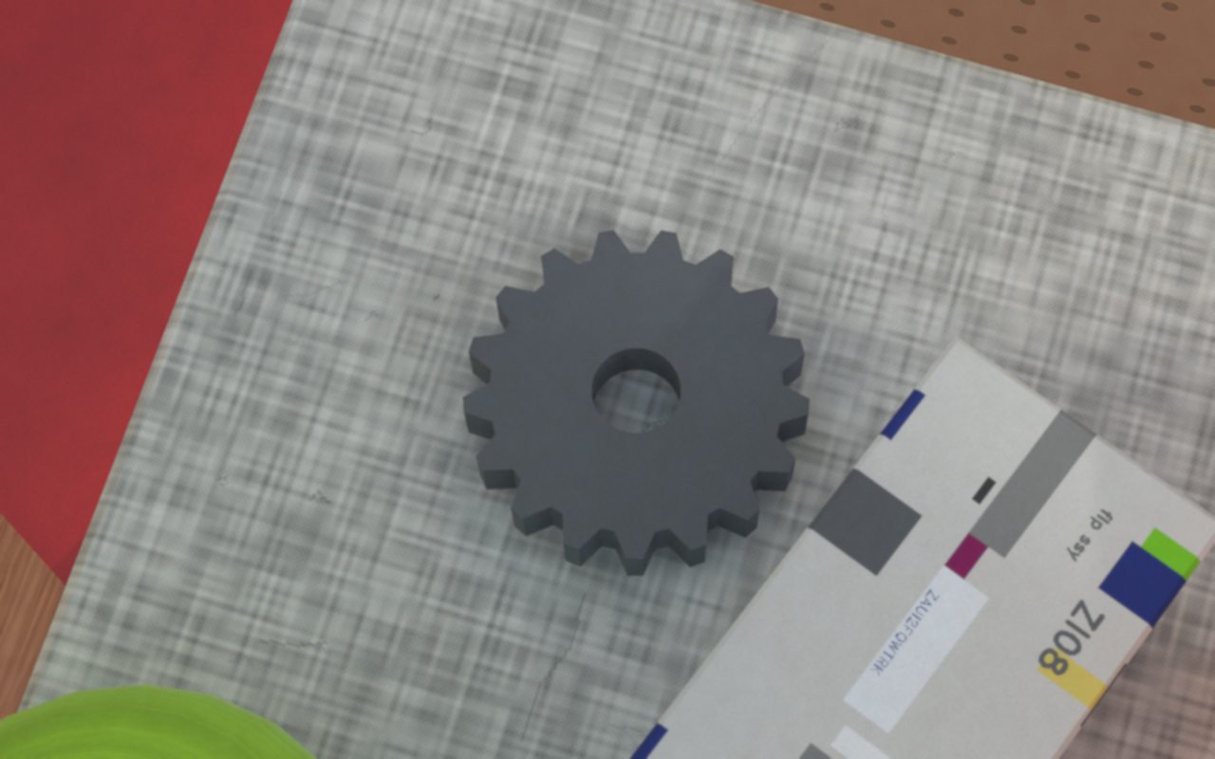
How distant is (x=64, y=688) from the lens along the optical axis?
38.6 cm

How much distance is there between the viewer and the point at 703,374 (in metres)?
0.389

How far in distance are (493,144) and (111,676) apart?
0.328ft

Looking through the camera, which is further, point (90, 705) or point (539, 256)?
point (539, 256)

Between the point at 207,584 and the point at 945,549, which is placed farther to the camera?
the point at 207,584

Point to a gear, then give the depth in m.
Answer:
[660,464], 0.385 m

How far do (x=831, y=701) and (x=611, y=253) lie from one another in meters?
0.084

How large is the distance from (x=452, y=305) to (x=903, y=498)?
0.085m

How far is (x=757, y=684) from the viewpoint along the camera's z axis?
0.346 meters

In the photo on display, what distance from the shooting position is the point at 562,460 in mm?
385

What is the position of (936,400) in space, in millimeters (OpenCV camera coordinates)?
(44, 3, 357)

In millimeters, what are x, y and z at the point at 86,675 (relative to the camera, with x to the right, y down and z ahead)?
(-76, 43, 387)

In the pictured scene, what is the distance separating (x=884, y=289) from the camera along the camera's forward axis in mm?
403

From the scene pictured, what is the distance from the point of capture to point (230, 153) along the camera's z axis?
4.283 feet

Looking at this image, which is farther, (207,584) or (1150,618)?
(207,584)

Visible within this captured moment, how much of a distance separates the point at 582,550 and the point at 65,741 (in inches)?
3.42

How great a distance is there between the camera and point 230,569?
1.284 feet

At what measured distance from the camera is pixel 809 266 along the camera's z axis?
1.328 feet
